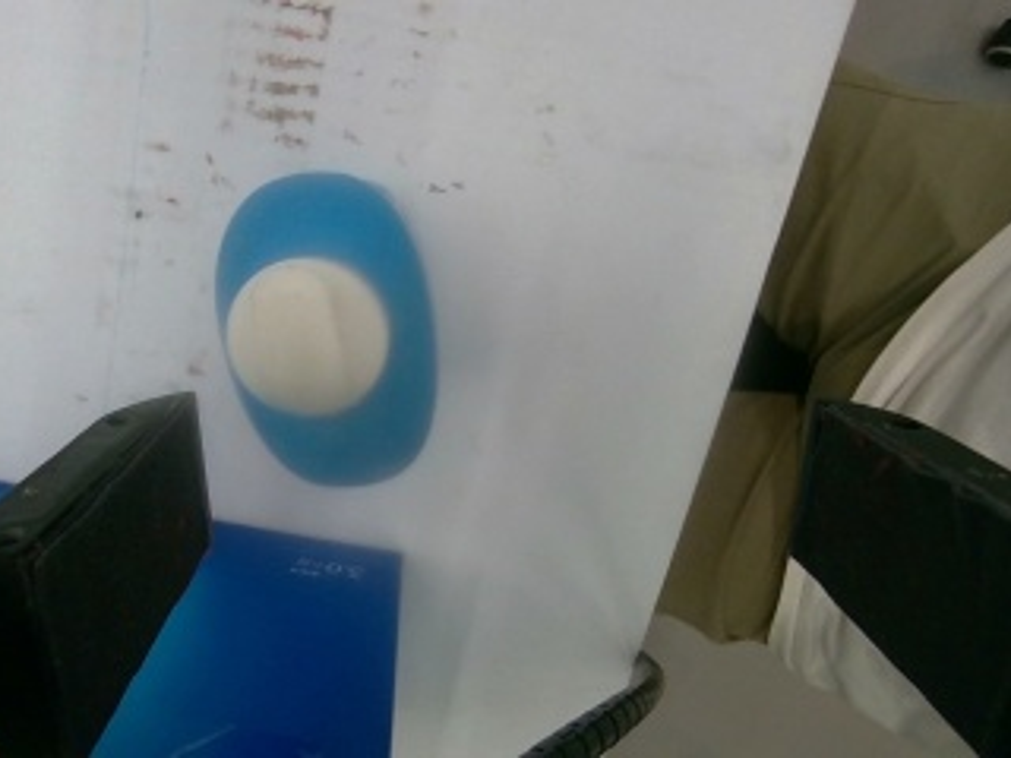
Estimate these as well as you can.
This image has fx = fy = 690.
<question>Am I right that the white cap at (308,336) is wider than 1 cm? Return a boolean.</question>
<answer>true</answer>
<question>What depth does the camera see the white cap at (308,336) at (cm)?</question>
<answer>12.5 cm</answer>
